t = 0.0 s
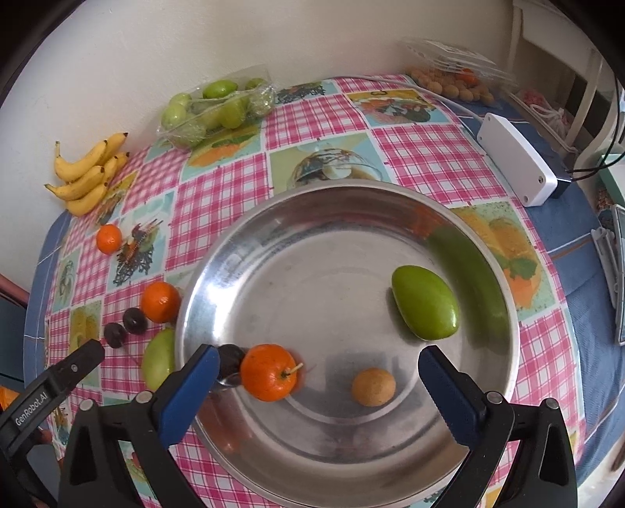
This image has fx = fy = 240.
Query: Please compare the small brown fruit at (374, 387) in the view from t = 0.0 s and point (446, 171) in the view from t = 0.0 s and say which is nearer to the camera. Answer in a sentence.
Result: The small brown fruit at (374, 387) in the view from t = 0.0 s is nearer.
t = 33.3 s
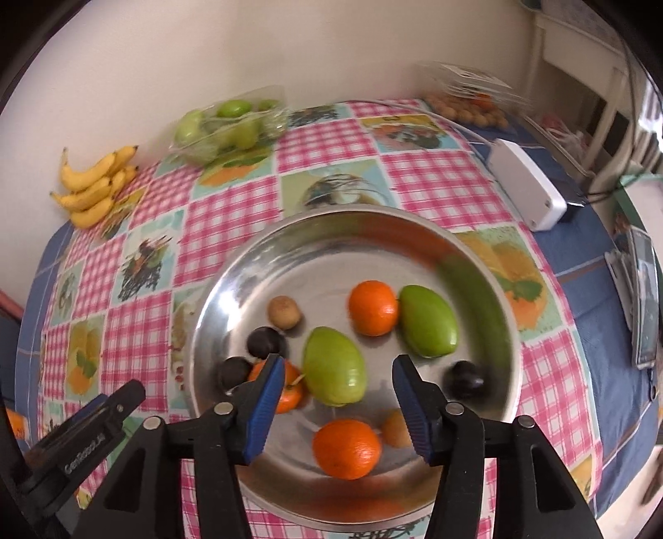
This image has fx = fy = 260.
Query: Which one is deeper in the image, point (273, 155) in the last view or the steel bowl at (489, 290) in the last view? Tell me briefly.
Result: Looks like point (273, 155) in the last view.
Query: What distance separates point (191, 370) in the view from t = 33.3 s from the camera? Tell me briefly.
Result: Depth: 6.1 inches.
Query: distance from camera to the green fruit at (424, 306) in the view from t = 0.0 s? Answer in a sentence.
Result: The camera is 5.2 inches from the green fruit at (424, 306) in the view from t = 0.0 s.
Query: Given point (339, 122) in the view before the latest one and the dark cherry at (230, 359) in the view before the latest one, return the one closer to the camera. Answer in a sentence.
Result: The dark cherry at (230, 359) in the view before the latest one is nearer the lens.
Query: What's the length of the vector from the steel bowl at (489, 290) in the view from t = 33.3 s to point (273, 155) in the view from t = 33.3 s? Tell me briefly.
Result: approx 11.7 inches
